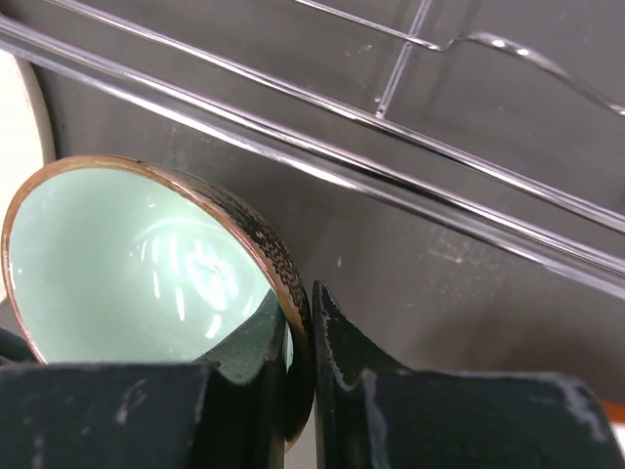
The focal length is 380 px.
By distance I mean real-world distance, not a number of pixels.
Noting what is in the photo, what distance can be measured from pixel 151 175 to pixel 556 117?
0.482ft

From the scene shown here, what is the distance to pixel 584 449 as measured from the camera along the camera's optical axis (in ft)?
0.102

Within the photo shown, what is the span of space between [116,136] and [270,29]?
0.289 feet

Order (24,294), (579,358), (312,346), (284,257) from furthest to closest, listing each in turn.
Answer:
(579,358), (24,294), (284,257), (312,346)

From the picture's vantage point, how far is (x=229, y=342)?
89 mm

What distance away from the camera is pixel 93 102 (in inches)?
7.09

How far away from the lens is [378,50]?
15.3 cm

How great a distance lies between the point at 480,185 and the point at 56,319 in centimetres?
17.9

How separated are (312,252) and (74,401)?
14.6 centimetres

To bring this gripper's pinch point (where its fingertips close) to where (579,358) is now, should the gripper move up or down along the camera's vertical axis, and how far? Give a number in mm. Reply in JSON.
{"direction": "down", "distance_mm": 32}

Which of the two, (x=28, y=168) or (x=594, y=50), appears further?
(x=28, y=168)

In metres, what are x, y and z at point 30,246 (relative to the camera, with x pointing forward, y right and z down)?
(0.138, -0.103, 0.003)

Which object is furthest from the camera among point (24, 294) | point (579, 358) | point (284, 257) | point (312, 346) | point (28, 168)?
point (28, 168)

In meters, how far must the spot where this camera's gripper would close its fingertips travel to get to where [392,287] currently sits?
0.046

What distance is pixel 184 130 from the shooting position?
0.175m

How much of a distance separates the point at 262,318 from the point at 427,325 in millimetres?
97

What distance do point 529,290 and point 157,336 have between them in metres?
0.160

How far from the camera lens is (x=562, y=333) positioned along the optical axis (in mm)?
163

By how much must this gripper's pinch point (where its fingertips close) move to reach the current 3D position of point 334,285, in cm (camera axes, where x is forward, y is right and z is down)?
(2.9, 1.4, 0.2)

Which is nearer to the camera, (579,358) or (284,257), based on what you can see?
(284,257)

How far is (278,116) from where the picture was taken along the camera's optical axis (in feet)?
0.546

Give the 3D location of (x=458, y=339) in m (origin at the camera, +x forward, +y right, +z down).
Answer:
(0.172, 0.066, 0.046)

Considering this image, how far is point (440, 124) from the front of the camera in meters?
0.154

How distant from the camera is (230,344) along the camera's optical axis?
0.087m

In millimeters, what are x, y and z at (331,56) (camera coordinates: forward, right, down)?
(157, 8, -75)

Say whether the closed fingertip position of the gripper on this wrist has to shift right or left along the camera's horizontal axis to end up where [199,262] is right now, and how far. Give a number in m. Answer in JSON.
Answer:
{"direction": "left", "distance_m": 0.044}
